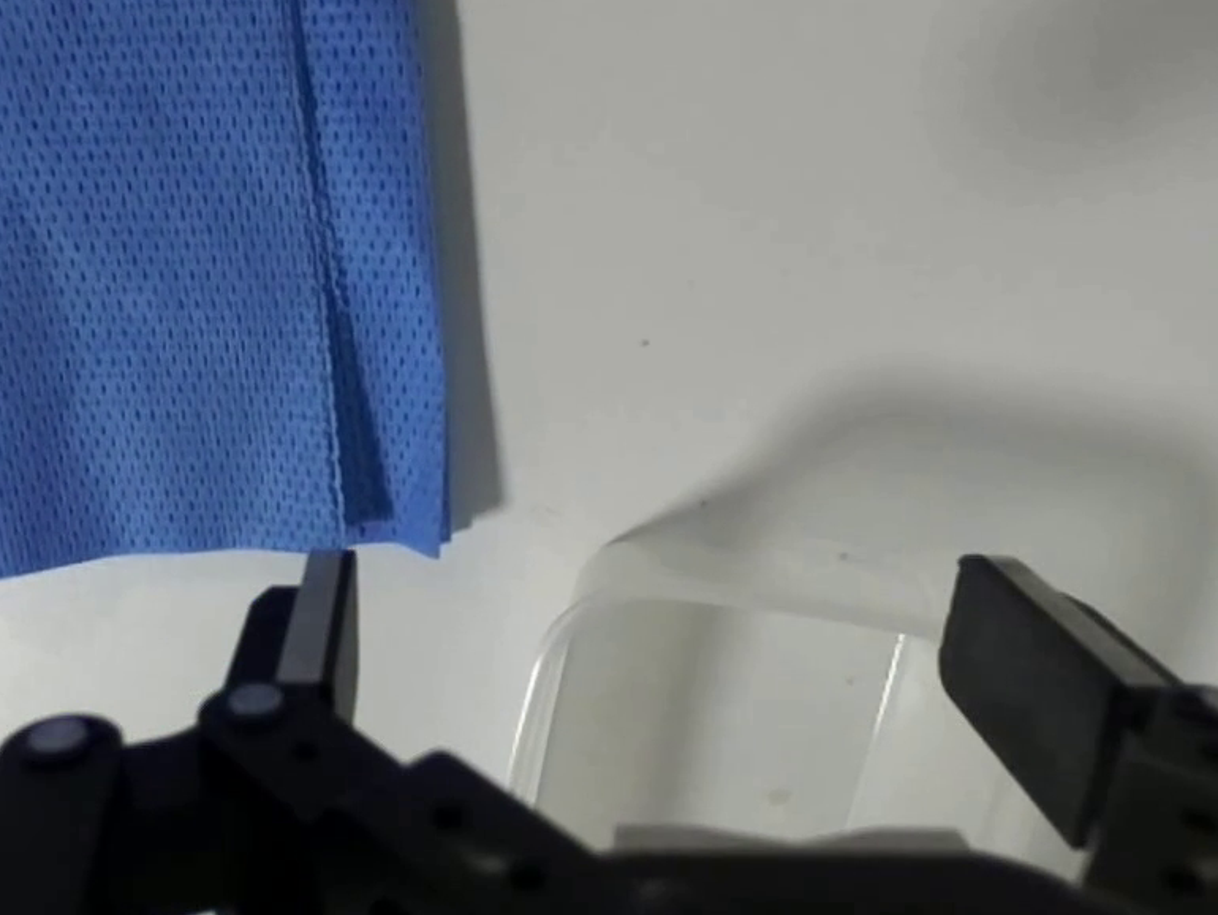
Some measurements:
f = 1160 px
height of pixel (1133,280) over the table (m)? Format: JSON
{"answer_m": 0.000}
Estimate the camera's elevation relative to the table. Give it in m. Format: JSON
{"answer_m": 0.270}
